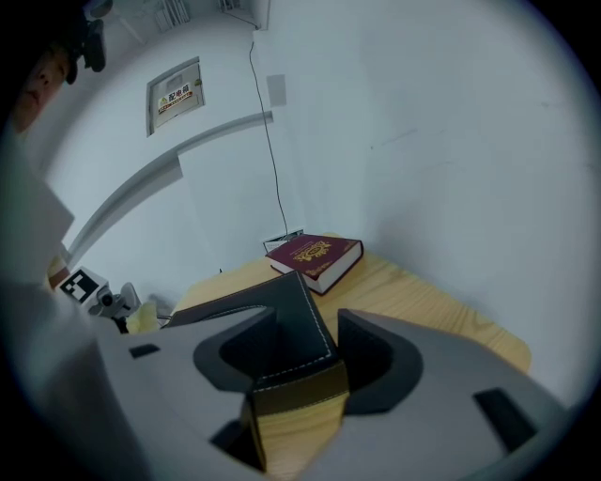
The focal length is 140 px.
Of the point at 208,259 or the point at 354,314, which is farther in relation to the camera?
the point at 208,259

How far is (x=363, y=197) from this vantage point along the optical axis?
394 mm

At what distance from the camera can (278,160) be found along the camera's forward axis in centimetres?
82.6

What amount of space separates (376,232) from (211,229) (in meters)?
0.969

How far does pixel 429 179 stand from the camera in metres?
0.189

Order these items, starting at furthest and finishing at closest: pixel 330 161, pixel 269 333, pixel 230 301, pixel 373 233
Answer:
pixel 330 161
pixel 373 233
pixel 230 301
pixel 269 333

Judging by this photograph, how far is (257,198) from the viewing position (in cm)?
87.8

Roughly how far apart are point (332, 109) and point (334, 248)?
17.10 inches

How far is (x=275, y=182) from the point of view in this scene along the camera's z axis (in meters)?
0.871

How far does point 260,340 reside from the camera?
0.080 m

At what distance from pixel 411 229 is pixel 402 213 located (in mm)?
41

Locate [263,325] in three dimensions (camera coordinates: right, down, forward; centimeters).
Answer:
(-2.7, 5.8, 8.5)

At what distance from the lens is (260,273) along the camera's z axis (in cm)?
41.9

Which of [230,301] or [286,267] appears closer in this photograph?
[230,301]

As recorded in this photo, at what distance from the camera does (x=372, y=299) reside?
21.4 centimetres

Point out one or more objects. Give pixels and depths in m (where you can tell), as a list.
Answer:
- maroon book (315, 259): 0.309 m
- wooden table (441, 319)

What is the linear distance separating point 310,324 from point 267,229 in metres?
0.895

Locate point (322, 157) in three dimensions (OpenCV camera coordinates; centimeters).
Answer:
(7.7, -33.5, 53.0)
